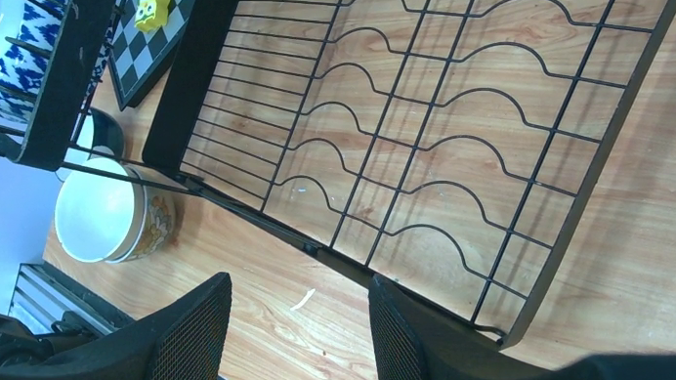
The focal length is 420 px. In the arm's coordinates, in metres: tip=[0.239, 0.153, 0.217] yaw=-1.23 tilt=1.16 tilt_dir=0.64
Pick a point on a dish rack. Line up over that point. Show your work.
Dish rack: at (387, 121)
Spot straight below the gripper: (461, 300)
Error right in the image ≈ -0.052 m
Error up in the image ≈ 0.155 m
Image right, in the arm's axes = (cos(yaw), sin(yaw)) = (cos(-1.23), sin(-1.23)) = (0.334, -0.942)
Image up, in the arm's axes = (-sin(yaw), cos(yaw)) = (0.942, 0.334)
Move = error right × image right + error up × image up = -0.052 × (0.334, -0.942) + 0.155 × (0.942, 0.334) = (0.129, 0.101) m
Goal = tip + move = (0.239, 0.153) + (0.129, 0.101) = (0.368, 0.254) m
Length of the move = √(0.129² + 0.101²) = 0.164 m
Lined up already (within 0.02 m)? 0.164 ≥ 0.02, so no
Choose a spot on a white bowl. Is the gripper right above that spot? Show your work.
White bowl: at (99, 205)
Spot straight below the gripper: (461, 300)
Error right in the image ≈ -0.409 m
Error up in the image ≈ 0.118 m
Image right, in the arm's axes = (cos(yaw), sin(yaw)) = (cos(-1.23), sin(-1.23)) = (0.334, -0.942)
Image up, in the arm's axes = (-sin(yaw), cos(yaw)) = (0.942, 0.334)
Move = error right × image right + error up × image up = -0.409 × (0.334, -0.942) + 0.118 × (0.942, 0.334) = (-0.025, 0.425) m
Goal = tip + move = (0.239, 0.153) + (-0.025, 0.425) = (0.214, 0.578) m
Length of the move = √((-0.025)² + 0.425²) = 0.426 m
Lined up (within 0.02 m)? 0.426 ≥ 0.02, so no
